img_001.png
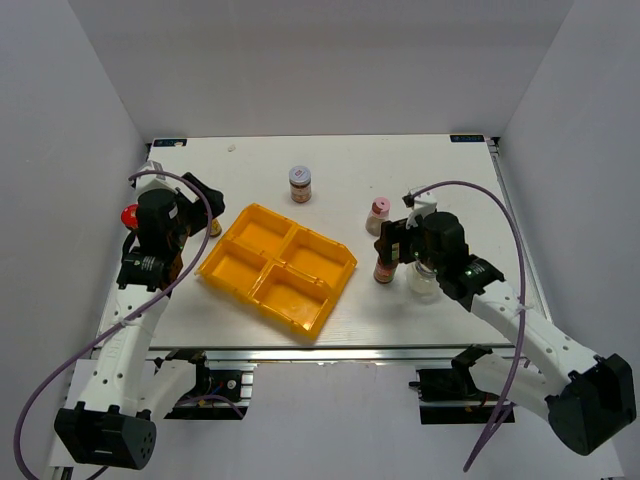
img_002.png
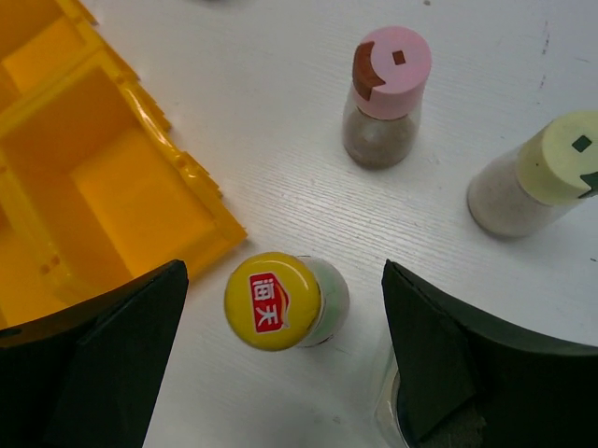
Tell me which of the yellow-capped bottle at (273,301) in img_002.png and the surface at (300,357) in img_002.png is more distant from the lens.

surface at (300,357) in img_002.png

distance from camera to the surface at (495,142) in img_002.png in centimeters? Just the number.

30.9

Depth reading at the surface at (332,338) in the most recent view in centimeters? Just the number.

29.5

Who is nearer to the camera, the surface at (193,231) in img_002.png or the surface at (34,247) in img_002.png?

surface at (34,247) in img_002.png

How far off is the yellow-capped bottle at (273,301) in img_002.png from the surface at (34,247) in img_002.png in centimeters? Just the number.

23.1

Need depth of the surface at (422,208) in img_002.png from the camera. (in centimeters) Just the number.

30.7

